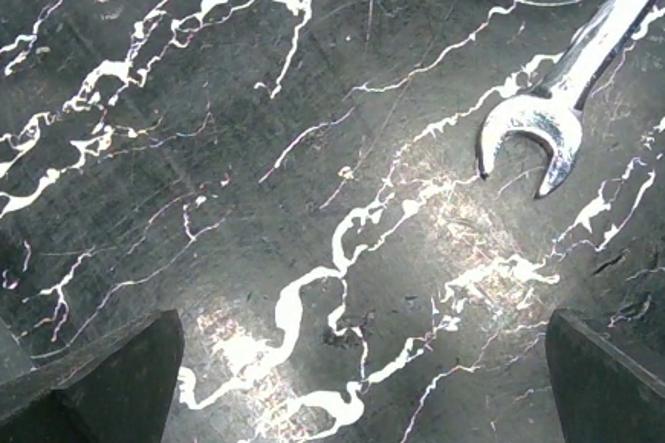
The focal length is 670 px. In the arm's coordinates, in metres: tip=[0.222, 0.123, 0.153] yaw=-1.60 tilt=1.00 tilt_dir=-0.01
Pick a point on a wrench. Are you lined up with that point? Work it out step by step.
Wrench: pixel (538, 112)
Where the gripper would land if lowered straight down: (372, 320)
Offset right in the image: about 0.074 m
Offset up in the image: about 0.090 m
Image right, in the arm's axes = (cos(yaw), sin(yaw)) = (cos(-1.60), sin(-1.60)) = (-0.029, -1.000)
Image up, in the arm's axes = (-sin(yaw), cos(yaw)) = (1.000, -0.029)
Move = offset right * image right + offset up * image up = 0.074 * (-0.029, -1.000) + 0.090 * (1.000, -0.029) = (0.088, -0.077) m
Goal = tip + move = (0.222, 0.123) + (0.088, -0.077) = (0.310, 0.046) m
Length of the move = sqrt(0.088^2 + (-0.077)^2) = 0.117 m
Lined up (within 0.02 m)? 0.117 >= 0.02, so no
